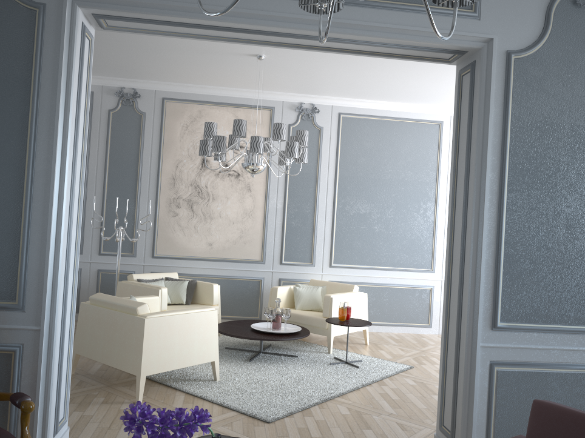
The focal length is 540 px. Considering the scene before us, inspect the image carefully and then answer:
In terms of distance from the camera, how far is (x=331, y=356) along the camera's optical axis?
5.03 m

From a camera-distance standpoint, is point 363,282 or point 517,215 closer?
point 517,215

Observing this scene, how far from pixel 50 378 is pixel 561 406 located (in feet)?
7.12

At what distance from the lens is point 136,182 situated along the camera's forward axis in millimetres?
6098

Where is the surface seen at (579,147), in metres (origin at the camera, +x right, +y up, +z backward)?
(1.50, 0.38, -2.83)

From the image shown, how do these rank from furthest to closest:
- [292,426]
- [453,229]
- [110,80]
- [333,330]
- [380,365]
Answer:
1. [110,80]
2. [333,330]
3. [380,365]
4. [292,426]
5. [453,229]

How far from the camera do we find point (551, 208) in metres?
2.81

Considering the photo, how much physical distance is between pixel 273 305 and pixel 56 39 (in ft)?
12.1

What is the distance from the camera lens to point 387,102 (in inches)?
251

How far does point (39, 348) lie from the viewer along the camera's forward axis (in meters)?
2.49

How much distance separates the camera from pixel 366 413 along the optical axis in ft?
11.7

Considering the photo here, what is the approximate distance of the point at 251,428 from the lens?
3.18 meters

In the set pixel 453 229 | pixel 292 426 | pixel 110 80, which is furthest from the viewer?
pixel 110 80

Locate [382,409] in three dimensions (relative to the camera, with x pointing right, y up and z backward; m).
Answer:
(0.61, -1.30, -3.66)

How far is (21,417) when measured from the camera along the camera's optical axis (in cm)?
211

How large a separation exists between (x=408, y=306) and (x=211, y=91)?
345 cm

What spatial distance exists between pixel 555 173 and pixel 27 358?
2.77m

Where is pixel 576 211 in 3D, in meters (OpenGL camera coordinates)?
(1.48, 0.04, -2.82)

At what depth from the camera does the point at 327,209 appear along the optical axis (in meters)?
6.36

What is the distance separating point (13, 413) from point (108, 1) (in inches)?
77.9

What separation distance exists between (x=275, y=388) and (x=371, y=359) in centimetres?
137

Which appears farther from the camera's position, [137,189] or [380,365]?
[137,189]

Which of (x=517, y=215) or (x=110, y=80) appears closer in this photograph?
(x=517, y=215)
